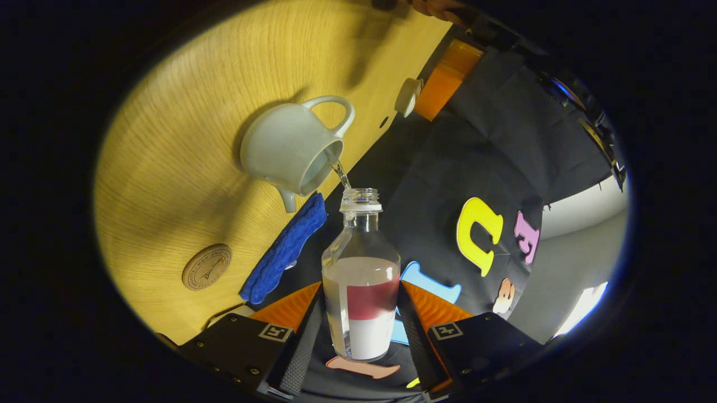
<question>Estimate depth: the surface at x=488, y=178. Measure in mm. Reply in plain English.</question>
<answer>Seen from the camera, the surface at x=488, y=178 lies at a depth of 682 millimetres.</answer>
<question>how far away is the surface at x=314, y=237 from the camera in this shot
Measure in mm. Reply in plain English.</question>
<answer>In this image, the depth of the surface at x=314, y=237 is roughly 536 millimetres.</answer>
<question>In terms of distance to the camera, which is greater: the surface at x=251, y=228 or the surface at x=429, y=218? Reply in plain English.</question>
<answer>Between the surface at x=251, y=228 and the surface at x=429, y=218, the greater distance from the camera belongs to the surface at x=429, y=218.</answer>
<question>Is it the surface at x=229, y=306 or the surface at x=251, y=215 that's farther from the camera? Reply in plain English.</question>
<answer>Checking the surface at x=229, y=306 against the surface at x=251, y=215, the farther from the camera turns out to be the surface at x=229, y=306.</answer>
<question>Tell me the distance between the camera and the surface at x=483, y=188. Measure in mm. Reply in plain English.</question>
<answer>The estimated depth of the surface at x=483, y=188 from the camera is 695 millimetres.</answer>
